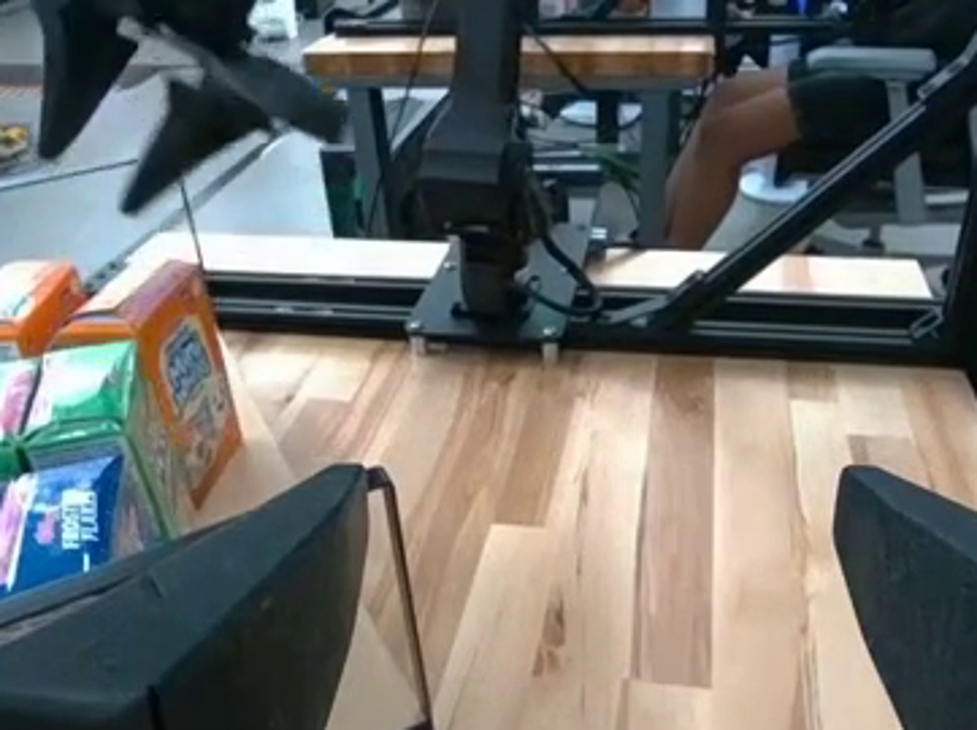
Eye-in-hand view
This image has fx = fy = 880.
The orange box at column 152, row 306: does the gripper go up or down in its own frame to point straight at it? down
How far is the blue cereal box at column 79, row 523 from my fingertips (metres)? 0.255 m
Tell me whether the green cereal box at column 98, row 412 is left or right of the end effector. left
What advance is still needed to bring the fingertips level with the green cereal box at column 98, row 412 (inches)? 9.1 in
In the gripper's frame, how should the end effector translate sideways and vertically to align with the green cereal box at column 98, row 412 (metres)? 0.189 m left, then 0.088 m down
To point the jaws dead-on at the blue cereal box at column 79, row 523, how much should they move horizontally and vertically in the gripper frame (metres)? 0.167 m left, then 0.101 m down
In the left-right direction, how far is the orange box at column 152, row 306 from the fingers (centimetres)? 20.0 cm left
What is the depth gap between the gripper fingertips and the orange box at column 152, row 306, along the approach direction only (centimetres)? 31.9 cm
